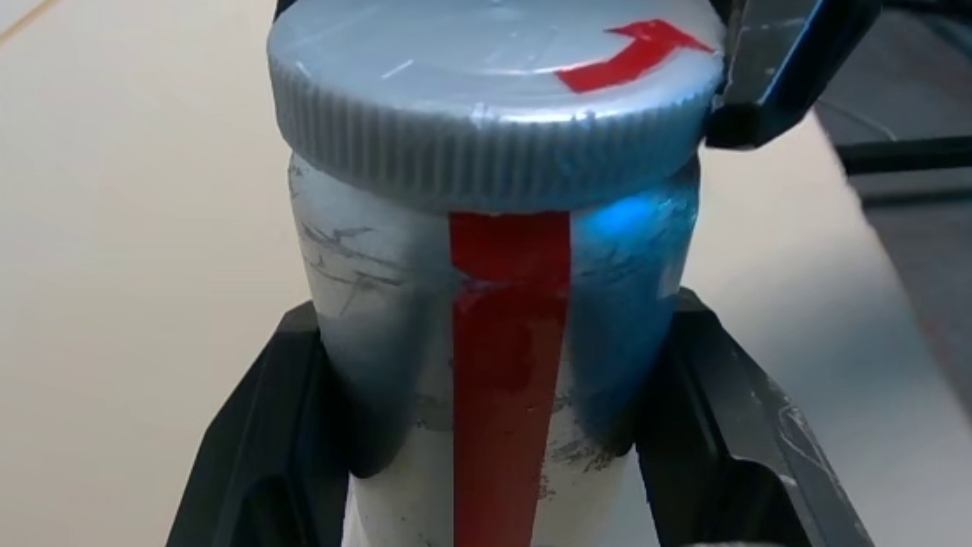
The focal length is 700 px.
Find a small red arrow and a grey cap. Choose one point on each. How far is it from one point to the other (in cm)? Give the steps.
Small red arrow: pixel (657, 39), depth ≈ 7.5 cm
Grey cap: pixel (501, 76), depth ≈ 6.9 cm
Difference in the image plane ≈ 1.9 cm
Depth difference = 7.5 - 6.9 = 0.6 cm
Distance = √(difference in the image plane² + depth difference²) = √(1.9² + 0.6²) = 2.0 cm
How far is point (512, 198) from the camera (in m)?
0.067
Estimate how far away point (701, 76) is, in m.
0.071
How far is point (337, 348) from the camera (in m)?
0.092
